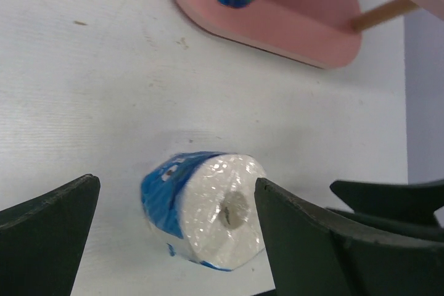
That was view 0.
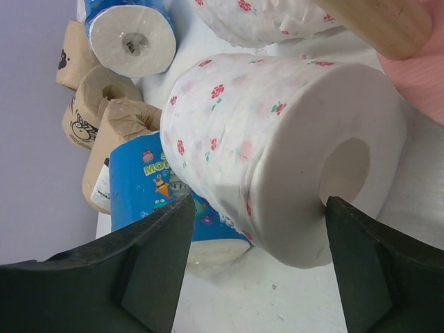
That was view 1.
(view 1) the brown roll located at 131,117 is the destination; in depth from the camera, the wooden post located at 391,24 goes farther
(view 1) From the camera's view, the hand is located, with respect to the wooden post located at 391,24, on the left.
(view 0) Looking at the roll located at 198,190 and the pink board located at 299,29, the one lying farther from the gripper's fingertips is the pink board.
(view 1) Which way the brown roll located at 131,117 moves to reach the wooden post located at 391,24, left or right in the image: right.
